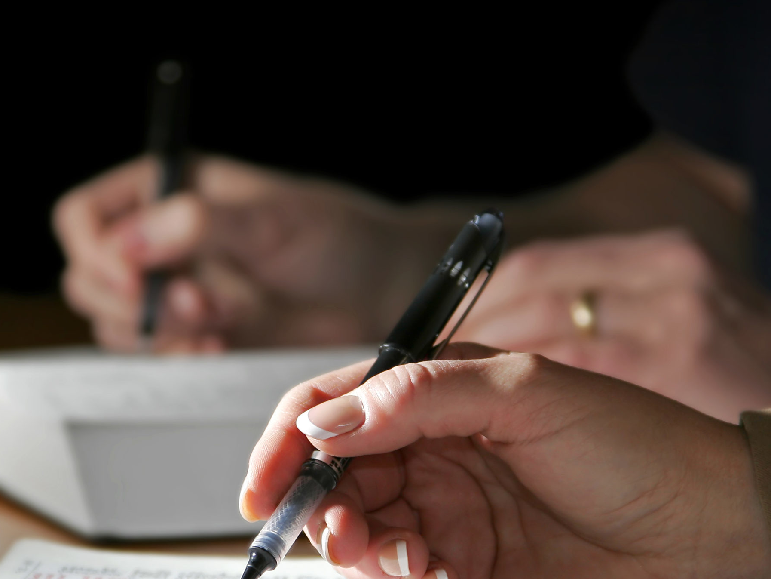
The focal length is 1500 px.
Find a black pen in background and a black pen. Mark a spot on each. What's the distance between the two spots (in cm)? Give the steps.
Black pen in background: pixel (167, 159), depth ≈ 72.7 cm
Black pen: pixel (395, 351), depth ≈ 37.1 cm
Difference across the image ≈ 14.8 cm
Depth difference = 72.7 − 37.1 = 35.6 cm
Total distance = √(difference across the image² + depth difference²) = √(14.8² + 35.6²) = 38.6 cm
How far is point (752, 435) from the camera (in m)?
0.36
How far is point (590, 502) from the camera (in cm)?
36.3
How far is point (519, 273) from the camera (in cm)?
55.3
